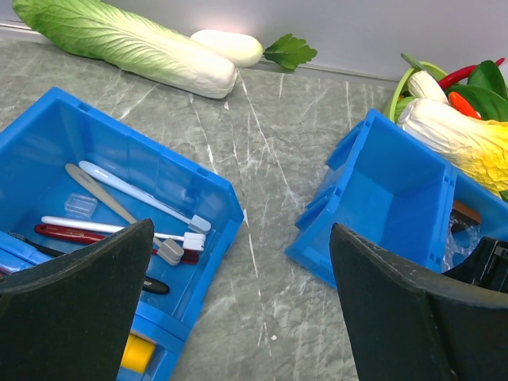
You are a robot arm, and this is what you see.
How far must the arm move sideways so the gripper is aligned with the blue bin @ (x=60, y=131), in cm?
Left: 21 centimeters
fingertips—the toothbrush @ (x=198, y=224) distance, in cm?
25 centimeters
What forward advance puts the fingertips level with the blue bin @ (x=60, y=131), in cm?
18 centimeters
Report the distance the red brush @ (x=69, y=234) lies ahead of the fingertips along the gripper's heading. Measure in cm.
10 centimeters
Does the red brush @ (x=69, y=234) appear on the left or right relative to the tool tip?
Left
